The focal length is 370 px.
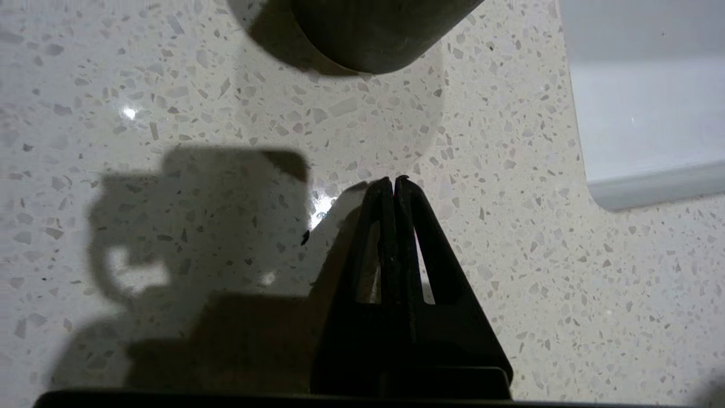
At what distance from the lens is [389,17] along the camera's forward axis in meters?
0.102

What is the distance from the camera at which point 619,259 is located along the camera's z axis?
0.545ft

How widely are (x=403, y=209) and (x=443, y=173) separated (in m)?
0.043

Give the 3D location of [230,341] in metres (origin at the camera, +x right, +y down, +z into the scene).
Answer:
(-0.046, 0.047, 0.128)

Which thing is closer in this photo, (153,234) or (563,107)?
(153,234)

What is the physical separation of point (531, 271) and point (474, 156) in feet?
0.181

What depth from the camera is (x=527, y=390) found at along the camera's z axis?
152 millimetres

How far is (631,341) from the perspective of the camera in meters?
0.165

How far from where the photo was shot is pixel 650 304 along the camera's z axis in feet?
0.552

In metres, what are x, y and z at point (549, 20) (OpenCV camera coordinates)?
(0.085, -0.086, 0.164)

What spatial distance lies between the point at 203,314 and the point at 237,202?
4.1 cm

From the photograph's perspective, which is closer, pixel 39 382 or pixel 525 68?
pixel 39 382

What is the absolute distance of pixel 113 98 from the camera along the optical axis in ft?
0.402

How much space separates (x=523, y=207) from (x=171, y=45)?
151 millimetres

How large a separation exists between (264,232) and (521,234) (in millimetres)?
106

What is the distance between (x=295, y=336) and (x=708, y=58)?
1.547 feet

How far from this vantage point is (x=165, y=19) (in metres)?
0.127

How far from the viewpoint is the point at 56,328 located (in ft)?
0.381

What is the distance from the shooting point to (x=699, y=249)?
0.577 feet

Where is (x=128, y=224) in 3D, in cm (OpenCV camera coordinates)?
(-7.9, 0.5, 12.2)

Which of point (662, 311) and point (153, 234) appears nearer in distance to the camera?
point (153, 234)
